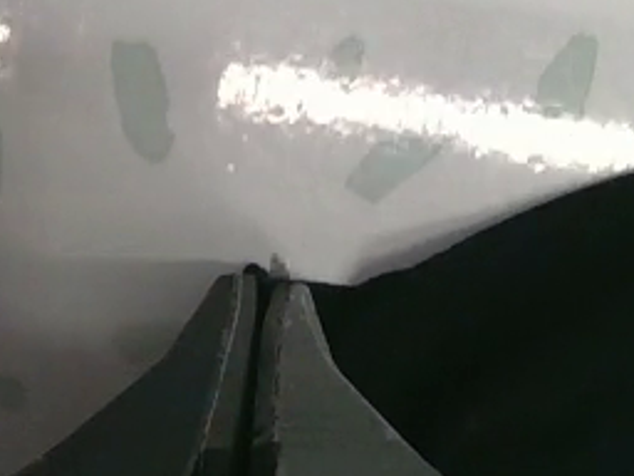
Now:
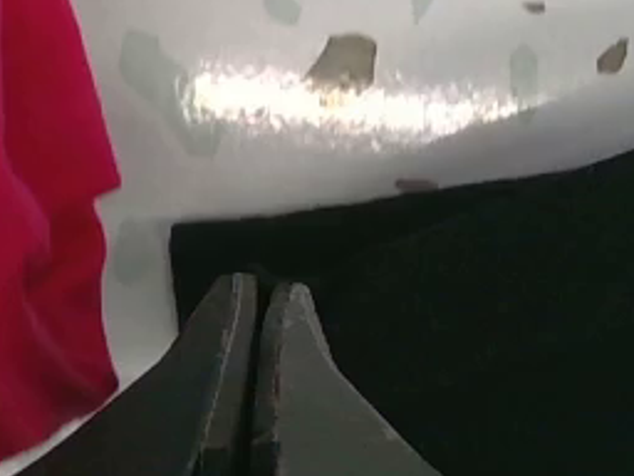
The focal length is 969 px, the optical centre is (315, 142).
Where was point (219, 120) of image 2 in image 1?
out of view
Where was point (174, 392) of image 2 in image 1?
on the gripper
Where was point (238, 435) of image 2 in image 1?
on the gripper
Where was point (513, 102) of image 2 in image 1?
out of view
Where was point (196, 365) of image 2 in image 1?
on the gripper
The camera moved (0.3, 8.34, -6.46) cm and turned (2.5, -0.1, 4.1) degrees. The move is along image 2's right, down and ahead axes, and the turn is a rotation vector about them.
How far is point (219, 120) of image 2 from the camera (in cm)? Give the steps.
Match in image 1: out of view, so can't triangulate
Estimated depth ≈ 21.4 cm
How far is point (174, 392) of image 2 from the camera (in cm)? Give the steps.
Match in image 1: it moves with the camera, so can't triangulate
Estimated depth ≈ 9.8 cm
